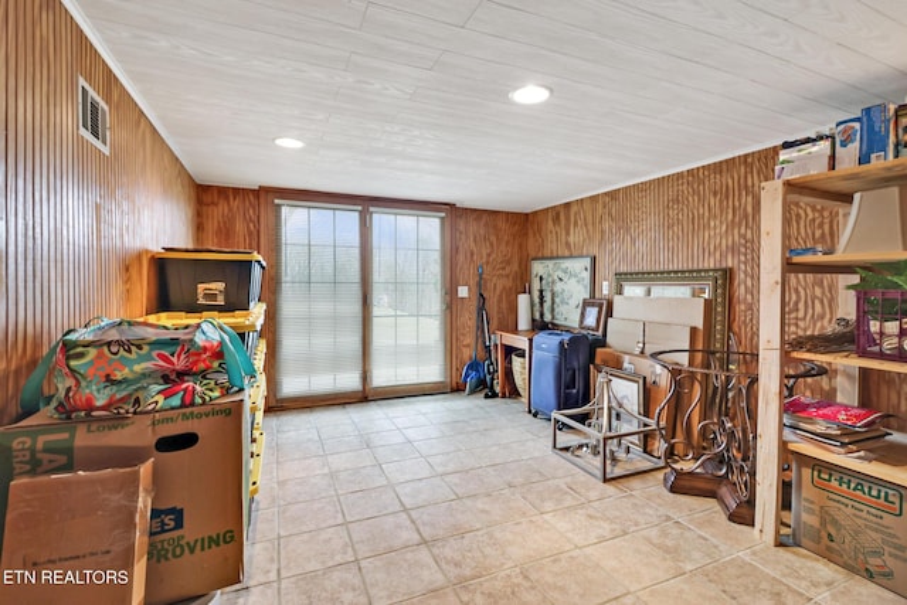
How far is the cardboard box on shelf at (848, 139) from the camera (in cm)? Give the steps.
Edge pixels: (847, 118), (846, 168)
Real size: about 22.7 cm
Apparent size = sqrt((847 - 846)^2 + (168 - 118)^2) = 50 px
Focal length: about 420 px
Distance from the camera = focal length * real size / apparent size = 420 * 22.7 / 50 = 190.7 cm
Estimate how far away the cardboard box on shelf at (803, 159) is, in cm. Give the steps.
Edge pixels: (776, 161), (833, 152)
Real size: about 28.1 cm
Apparent size = sqrt((833 - 776)^2 + (161 - 152)^2) = 58 px
Distance from the camera = focal length * real size / apparent size = 420 * 28.1 / 58 = 203.5 cm
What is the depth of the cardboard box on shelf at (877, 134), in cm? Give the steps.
Edge pixels: (873, 104), (871, 161)
Real size: about 24.8 cm
Apparent size = sqrt((873 - 871)^2 + (161 - 104)^2) = 57 px
Distance from the camera = focal length * real size / apparent size = 420 * 24.8 / 57 = 182.7 cm
